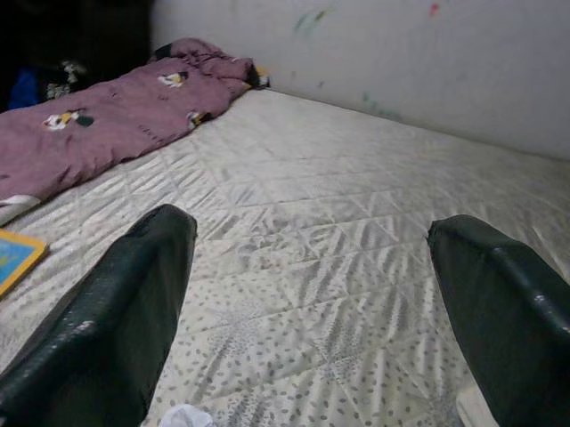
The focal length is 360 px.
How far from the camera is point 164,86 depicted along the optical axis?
3.956 ft

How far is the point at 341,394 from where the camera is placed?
44.2 centimetres

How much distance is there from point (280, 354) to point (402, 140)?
3.007 ft

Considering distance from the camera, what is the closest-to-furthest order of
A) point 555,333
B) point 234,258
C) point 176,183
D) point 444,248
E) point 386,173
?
point 555,333 → point 444,248 → point 234,258 → point 176,183 → point 386,173

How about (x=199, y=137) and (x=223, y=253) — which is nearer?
(x=223, y=253)

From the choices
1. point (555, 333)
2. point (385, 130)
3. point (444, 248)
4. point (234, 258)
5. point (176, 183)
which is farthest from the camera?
point (385, 130)

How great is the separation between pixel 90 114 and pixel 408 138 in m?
0.971

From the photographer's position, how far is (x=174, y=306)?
86mm

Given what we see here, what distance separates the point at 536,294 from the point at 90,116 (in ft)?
3.616

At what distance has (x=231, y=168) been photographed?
878 millimetres

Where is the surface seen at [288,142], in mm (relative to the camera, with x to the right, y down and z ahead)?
(9, -189, 1046)

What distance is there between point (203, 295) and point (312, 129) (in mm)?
755

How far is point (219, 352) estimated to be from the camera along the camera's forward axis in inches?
18.37

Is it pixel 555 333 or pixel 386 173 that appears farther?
pixel 386 173

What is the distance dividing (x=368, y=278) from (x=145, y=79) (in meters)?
1.028

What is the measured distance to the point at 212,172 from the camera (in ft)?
2.804

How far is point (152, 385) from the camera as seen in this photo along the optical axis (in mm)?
76

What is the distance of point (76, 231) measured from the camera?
2.068 ft

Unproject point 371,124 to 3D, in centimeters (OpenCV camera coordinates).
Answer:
(30.7, -29.9, 128.4)

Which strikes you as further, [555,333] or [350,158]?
[350,158]

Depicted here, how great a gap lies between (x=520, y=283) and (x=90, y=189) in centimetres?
80.5

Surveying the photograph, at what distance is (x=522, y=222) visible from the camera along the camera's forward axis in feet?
2.793

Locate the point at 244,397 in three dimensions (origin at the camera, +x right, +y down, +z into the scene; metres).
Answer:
(-0.048, 0.222, 0.424)
